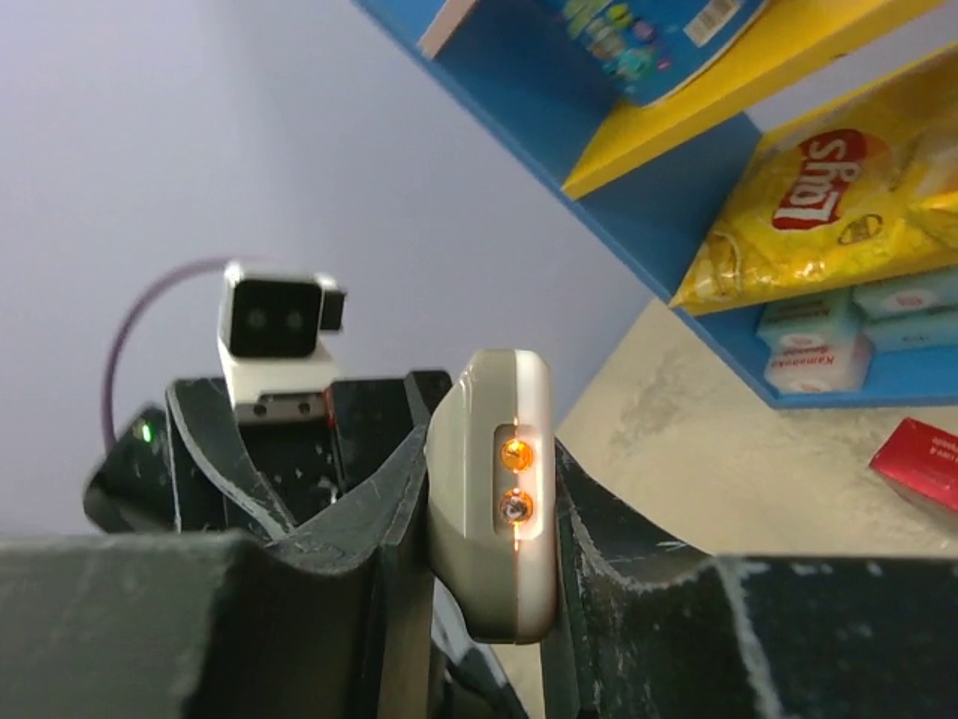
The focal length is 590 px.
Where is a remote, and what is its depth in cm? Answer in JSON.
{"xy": [494, 495], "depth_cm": 8.3}
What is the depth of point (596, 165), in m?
0.38
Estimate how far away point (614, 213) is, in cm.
42.3
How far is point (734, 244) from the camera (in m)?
0.40
